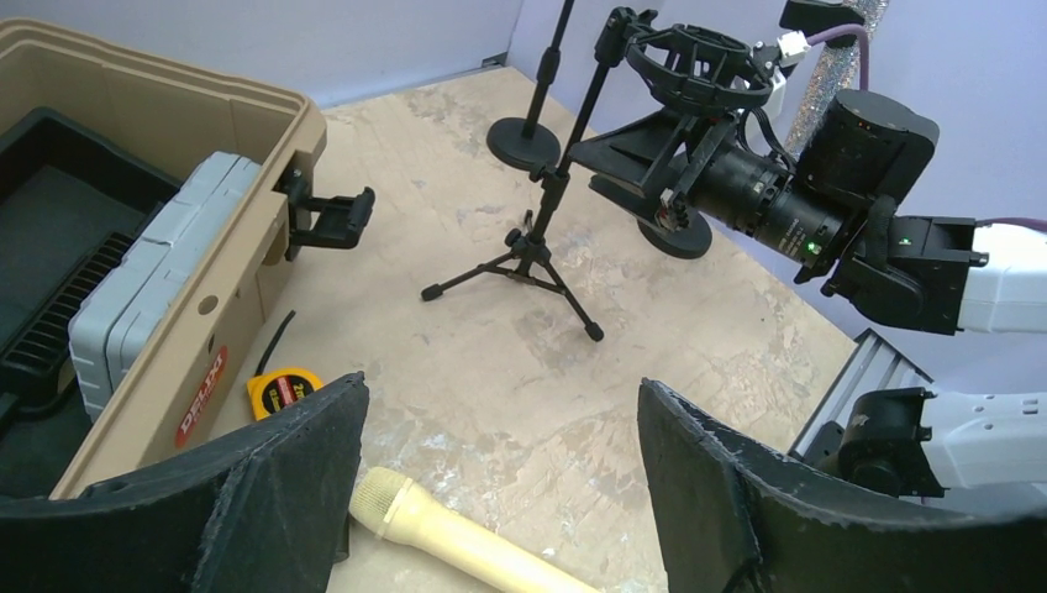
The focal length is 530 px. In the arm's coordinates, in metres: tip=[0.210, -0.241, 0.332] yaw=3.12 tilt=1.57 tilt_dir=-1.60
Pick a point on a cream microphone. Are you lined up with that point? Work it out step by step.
Cream microphone: at (394, 507)
Going straight down, the gripper lands: below the image
Gap right in the image ≈ -0.021 m
Gap up in the image ≈ 0.063 m
Image right, in the arm's axes = (cos(yaw), sin(yaw)) = (cos(3.12), sin(3.12)) = (-1.000, 0.022)
Image up, in the arm's axes = (-sin(yaw), cos(yaw)) = (-0.022, -1.000)
Move = gap right × image right + gap up × image up = -0.021 × (-1.000, 0.022) + 0.063 × (-0.022, -1.000) = (0.020, -0.063) m
Target = tip + move = (0.210, -0.241) + (0.020, -0.063) = (0.230, -0.304) m
Length of the move = √(0.020² + (-0.063)²) = 0.066 m
Lined up (within 0.02 m)? 0.066 ≥ 0.02, so no
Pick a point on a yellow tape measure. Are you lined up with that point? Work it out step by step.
Yellow tape measure: at (278, 388)
Going straight down, the gripper lands: below the image
Gap right in the image ≈ -0.130 m
Gap up in the image ≈ 0.157 m
Image right, in the arm's axes = (cos(yaw), sin(yaw)) = (cos(3.12), sin(3.12)) = (-1.000, 0.022)
Image up, in the arm's axes = (-sin(yaw), cos(yaw)) = (-0.022, -1.000)
Move = gap right × image right + gap up × image up = -0.130 × (-1.000, 0.022) + 0.157 × (-0.022, -1.000) = (0.127, -0.160) m
Target = tip + move = (0.210, -0.241) + (0.127, -0.160) = (0.337, -0.401) m
Length of the move = √(0.127² + (-0.160)²) = 0.204 m
Lined up (within 0.02 m)? 0.204 ≥ 0.02, so no
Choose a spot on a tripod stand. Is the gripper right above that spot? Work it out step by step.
Tripod stand: at (532, 235)
Going straight down, the gripper lands: below the image
Gap right in the image ≈ 0.074 m
Gap up in the image ≈ 0.342 m
Image right, in the arm's axes = (cos(yaw), sin(yaw)) = (cos(3.12), sin(3.12)) = (-1.000, 0.022)
Image up, in the arm's axes = (-sin(yaw), cos(yaw)) = (-0.022, -1.000)
Move = gap right × image right + gap up × image up = 0.074 × (-1.000, 0.022) + 0.342 × (-0.022, -1.000) = (-0.082, -0.340) m
Target = tip + move = (0.210, -0.241) + (-0.082, -0.340) = (0.128, -0.581) m
Length of the move = √((-0.082)² + (-0.340)²) = 0.350 m
Lined up (within 0.02 m)? 0.350 ≥ 0.02, so no
